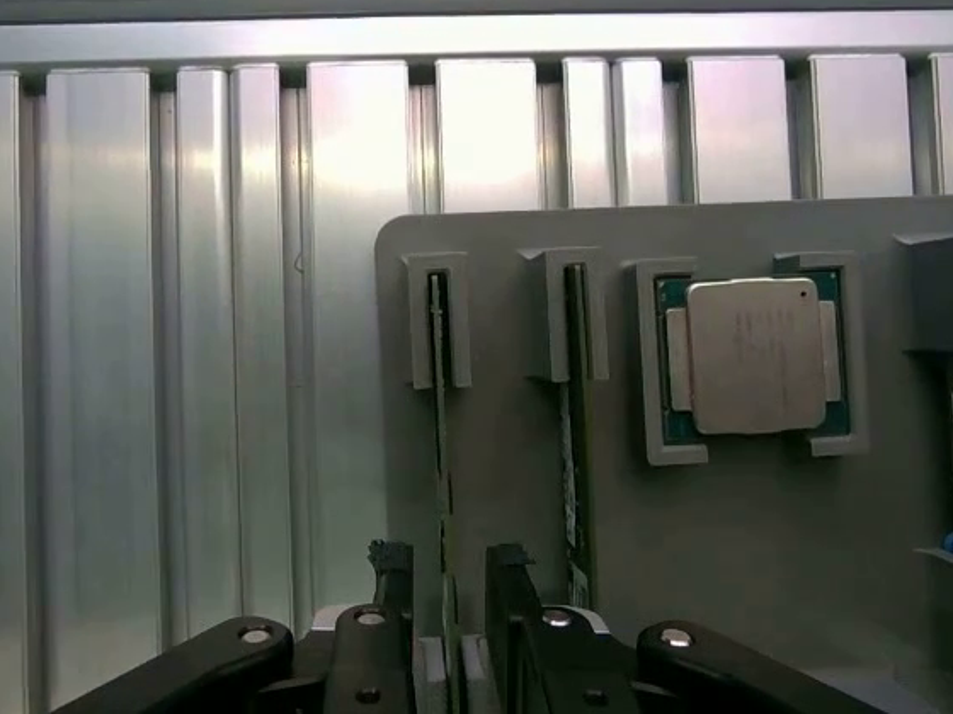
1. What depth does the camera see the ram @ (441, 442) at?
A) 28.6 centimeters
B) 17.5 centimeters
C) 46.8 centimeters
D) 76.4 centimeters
B) 17.5 centimeters
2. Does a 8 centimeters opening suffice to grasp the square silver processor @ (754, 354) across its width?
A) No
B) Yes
B) Yes
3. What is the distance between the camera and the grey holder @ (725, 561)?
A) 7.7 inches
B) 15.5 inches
A) 7.7 inches
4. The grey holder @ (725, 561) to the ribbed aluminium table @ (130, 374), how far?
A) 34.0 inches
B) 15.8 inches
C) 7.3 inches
C) 7.3 inches
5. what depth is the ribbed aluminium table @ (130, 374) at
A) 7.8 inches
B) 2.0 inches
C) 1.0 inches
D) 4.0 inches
A) 7.8 inches
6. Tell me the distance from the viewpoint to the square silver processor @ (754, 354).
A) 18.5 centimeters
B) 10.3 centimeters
A) 18.5 centimeters
